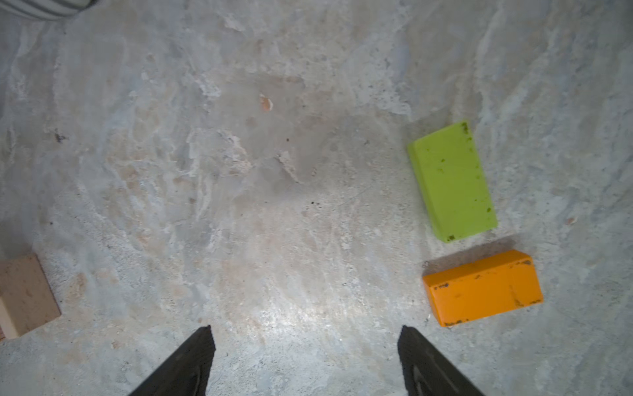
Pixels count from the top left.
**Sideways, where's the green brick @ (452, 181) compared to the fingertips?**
right 0.087 meters

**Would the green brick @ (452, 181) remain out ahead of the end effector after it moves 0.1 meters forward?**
no

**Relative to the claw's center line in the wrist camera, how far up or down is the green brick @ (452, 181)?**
up 0.045 meters

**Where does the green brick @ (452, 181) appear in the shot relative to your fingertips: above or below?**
above

